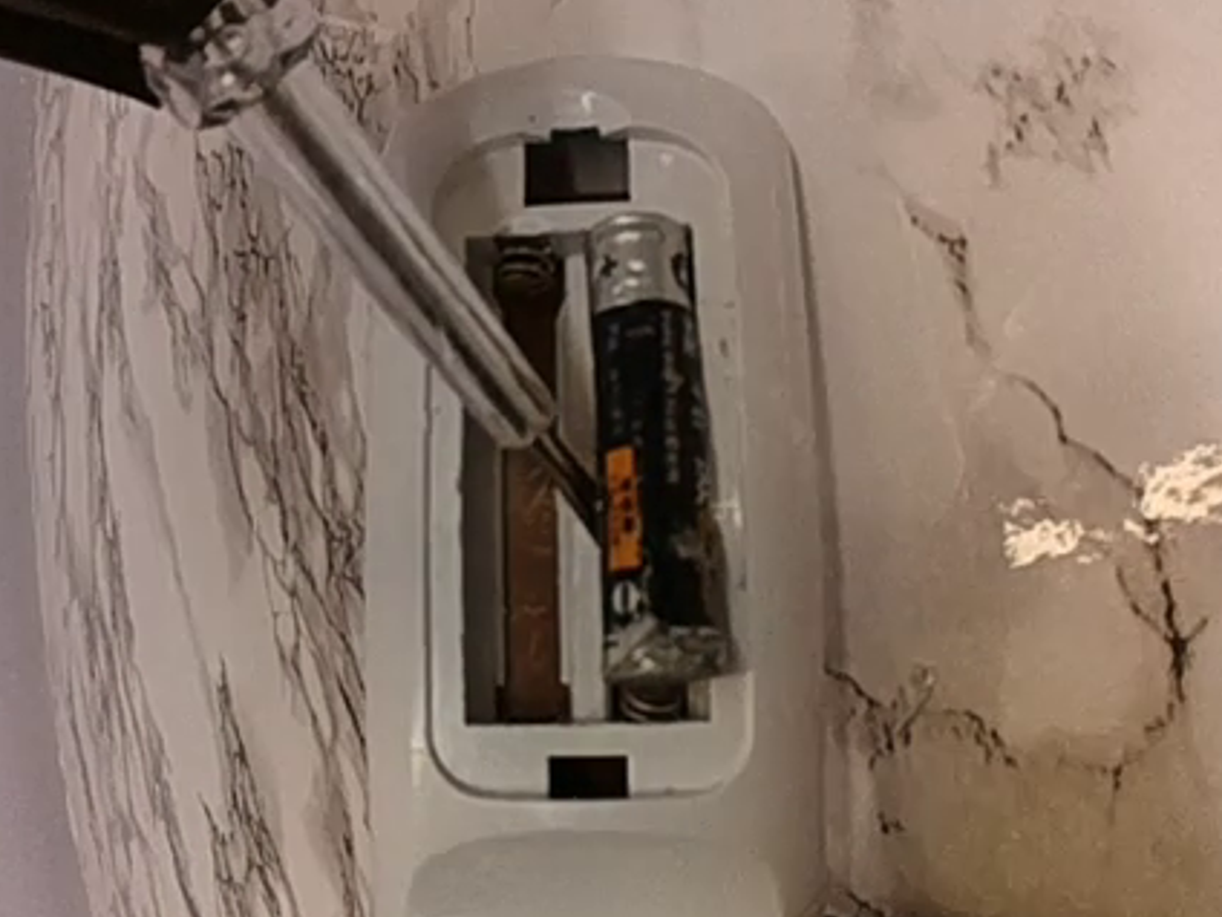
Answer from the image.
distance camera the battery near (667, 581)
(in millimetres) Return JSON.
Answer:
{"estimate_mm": 80}
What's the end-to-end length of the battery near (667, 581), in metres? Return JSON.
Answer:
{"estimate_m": 0.043}
